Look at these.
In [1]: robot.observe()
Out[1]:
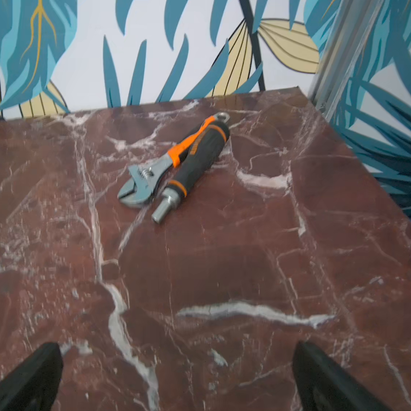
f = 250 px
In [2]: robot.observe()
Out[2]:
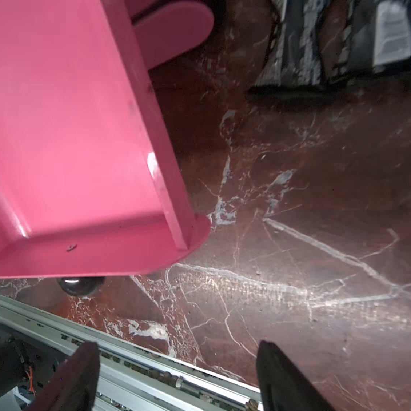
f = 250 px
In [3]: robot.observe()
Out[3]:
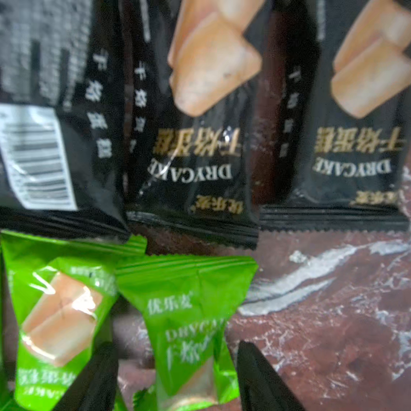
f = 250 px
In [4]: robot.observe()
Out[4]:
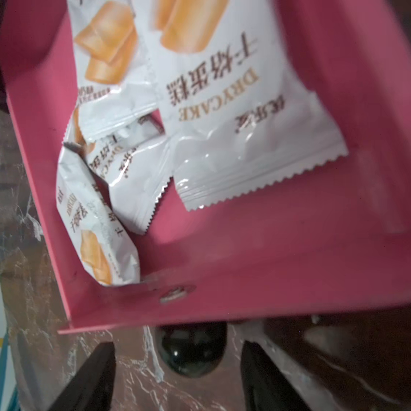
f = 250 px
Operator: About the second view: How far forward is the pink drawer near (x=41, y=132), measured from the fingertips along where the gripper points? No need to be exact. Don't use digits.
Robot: Nine centimetres
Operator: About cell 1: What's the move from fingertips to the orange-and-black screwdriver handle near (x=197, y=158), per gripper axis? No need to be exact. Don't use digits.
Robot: Right two centimetres / up two centimetres / forward twenty-two centimetres
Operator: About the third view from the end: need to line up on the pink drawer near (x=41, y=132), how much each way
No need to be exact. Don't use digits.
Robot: Left eight centimetres / up six centimetres
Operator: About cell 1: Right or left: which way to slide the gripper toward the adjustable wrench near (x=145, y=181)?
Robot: Left
